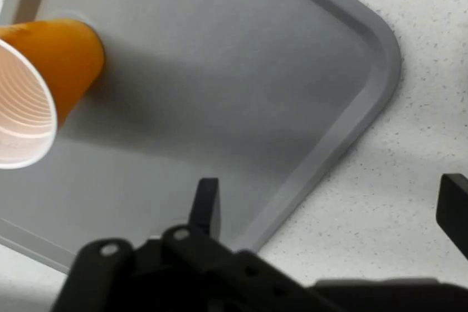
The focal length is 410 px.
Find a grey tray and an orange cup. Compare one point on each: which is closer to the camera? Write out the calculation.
Grey tray: at (247, 83), depth ≈ 35.7 cm
Orange cup: at (2, 77), depth ≈ 30.1 cm
Depths: 30.1 < 35.7
Closer to the camera: orange cup
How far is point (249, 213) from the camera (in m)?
0.42
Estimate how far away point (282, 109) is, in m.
0.37
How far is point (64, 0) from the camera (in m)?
0.33
